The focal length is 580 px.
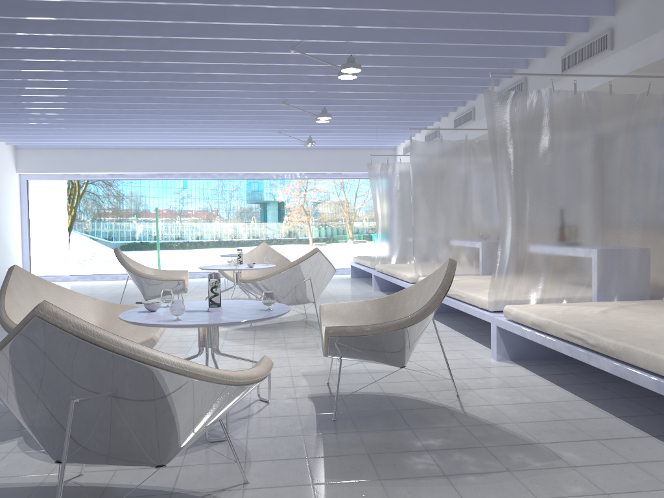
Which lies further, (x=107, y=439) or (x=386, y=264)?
(x=386, y=264)

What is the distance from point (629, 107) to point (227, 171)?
7.89 meters

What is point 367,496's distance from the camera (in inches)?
78.7

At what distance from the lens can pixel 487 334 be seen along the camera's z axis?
193 inches

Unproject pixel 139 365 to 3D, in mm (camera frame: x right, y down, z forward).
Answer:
(-515, 311, 1536)

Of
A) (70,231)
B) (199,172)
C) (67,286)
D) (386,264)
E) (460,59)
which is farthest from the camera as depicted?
(70,231)

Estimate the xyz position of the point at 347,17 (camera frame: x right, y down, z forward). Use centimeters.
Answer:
(12, -175, 434)

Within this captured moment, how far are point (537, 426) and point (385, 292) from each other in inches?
216

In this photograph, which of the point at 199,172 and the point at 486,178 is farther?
the point at 199,172

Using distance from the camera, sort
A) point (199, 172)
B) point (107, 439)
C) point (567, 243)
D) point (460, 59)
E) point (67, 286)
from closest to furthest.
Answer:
point (107, 439)
point (567, 243)
point (460, 59)
point (67, 286)
point (199, 172)

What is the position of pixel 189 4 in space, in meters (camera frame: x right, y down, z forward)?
(-0.96, -1.65, 3.88)

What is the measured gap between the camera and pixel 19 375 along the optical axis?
1588 mm

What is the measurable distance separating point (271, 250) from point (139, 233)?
602cm

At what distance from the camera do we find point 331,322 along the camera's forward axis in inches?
134

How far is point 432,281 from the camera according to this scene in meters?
3.20

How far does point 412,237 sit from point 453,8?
15.3ft

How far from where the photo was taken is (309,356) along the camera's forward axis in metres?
4.17

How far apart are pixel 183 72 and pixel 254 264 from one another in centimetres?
201

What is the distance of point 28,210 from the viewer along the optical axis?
10585 millimetres

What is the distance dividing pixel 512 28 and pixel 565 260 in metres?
1.87

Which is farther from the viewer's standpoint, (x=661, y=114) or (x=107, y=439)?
(x=661, y=114)

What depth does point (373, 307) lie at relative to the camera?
349 cm

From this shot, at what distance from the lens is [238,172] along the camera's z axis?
10.9 m
